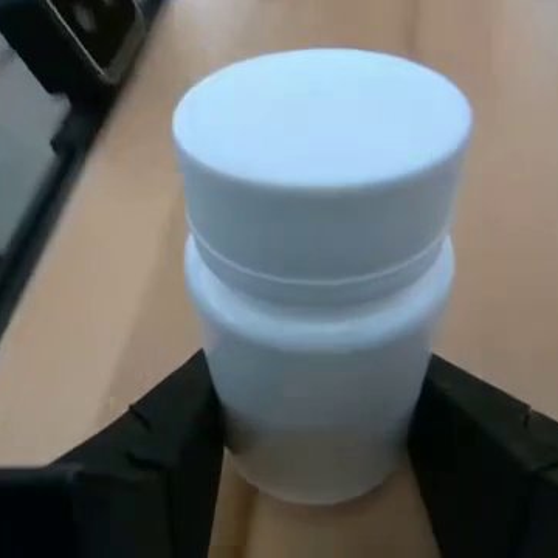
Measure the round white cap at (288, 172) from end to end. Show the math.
Actual size ≈ 3.0 cm
Edge pixels: (185, 183), (462, 154)
Size in pixels = sqrt((462 - 185)^2 + (183 - 154)^2) = 279 px
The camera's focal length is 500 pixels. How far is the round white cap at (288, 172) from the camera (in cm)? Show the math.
Distance from the camera = focal length * actual size / size in pixels = 500 * 3.0 / 279 = 5.4 cm
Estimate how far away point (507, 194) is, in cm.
11.9
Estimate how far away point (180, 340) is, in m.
0.126
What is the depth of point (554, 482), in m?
0.056
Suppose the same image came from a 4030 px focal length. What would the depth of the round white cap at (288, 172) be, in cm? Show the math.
Distance from the camera = focal length * actual size / size in pixels = 4030 * 3.0 / 279 = 43.3 cm
